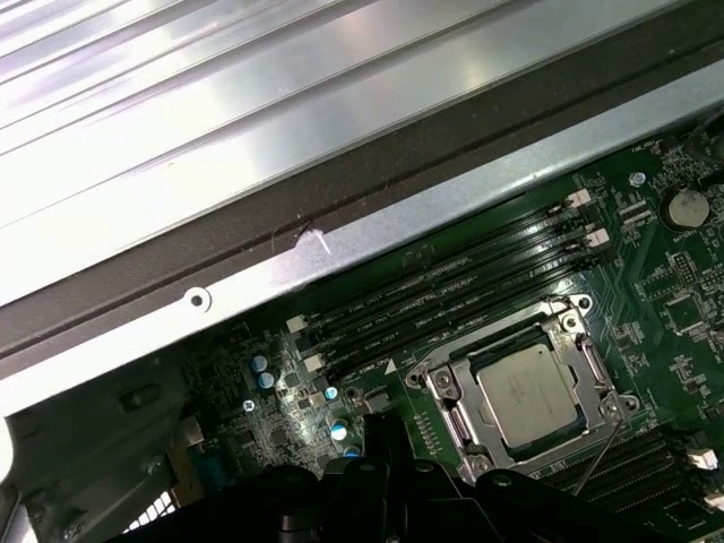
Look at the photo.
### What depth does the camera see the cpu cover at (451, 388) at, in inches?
8.7 in

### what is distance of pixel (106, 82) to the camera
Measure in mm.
258 mm

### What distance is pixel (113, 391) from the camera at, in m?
0.137 m

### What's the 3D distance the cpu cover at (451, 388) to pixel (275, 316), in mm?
96 mm

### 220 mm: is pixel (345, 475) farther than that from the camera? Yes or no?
no

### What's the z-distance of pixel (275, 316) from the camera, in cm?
22.9 cm

